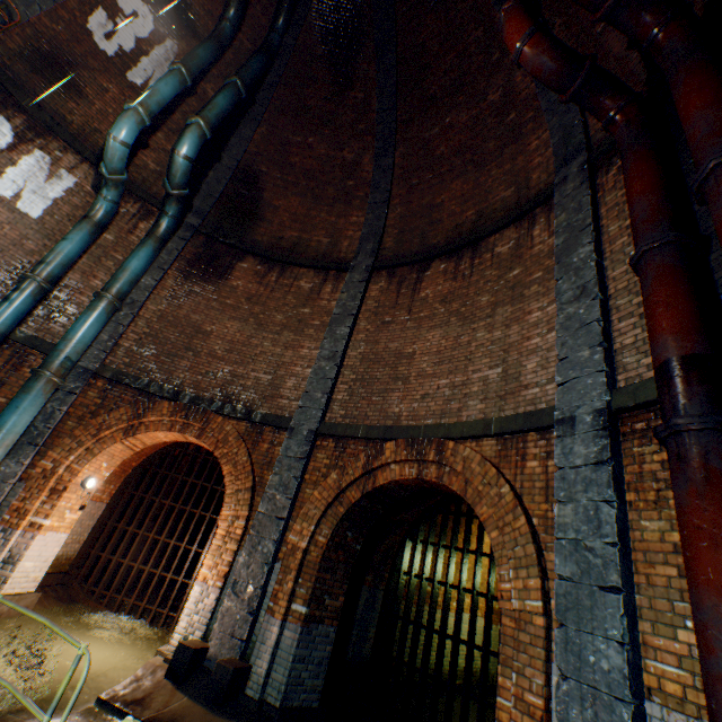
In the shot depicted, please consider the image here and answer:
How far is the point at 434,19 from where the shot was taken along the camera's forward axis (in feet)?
33.9

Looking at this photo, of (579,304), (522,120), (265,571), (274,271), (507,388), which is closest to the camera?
(579,304)

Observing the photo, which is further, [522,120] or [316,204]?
[316,204]

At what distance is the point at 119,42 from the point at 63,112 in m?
2.67

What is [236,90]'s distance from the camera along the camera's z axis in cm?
987

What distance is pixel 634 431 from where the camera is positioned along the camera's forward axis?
3.88m

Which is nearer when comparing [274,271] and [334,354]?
[334,354]

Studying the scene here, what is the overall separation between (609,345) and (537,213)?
4.05 metres

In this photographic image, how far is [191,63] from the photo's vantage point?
30.9ft

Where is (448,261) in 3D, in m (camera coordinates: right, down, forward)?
(2.17, -2.47, 8.95)

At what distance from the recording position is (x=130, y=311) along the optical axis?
9.04 metres

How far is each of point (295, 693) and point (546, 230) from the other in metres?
9.05

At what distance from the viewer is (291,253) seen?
11.2 meters

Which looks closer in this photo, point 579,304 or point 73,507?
point 579,304

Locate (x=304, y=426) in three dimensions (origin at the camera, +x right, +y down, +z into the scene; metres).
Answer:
(-1.24, 1.44, 7.86)

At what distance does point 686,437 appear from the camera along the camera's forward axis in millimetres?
2807

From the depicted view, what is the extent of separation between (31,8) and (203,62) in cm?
373

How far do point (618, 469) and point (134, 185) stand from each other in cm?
1265

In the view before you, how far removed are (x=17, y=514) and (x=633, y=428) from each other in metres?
10.3

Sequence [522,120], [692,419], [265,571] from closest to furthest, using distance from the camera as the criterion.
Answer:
[692,419]
[265,571]
[522,120]

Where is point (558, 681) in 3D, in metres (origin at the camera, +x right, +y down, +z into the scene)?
(1.83, 2.96, 3.33)

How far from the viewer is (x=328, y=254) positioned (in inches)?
437

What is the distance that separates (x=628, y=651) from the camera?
9.87ft
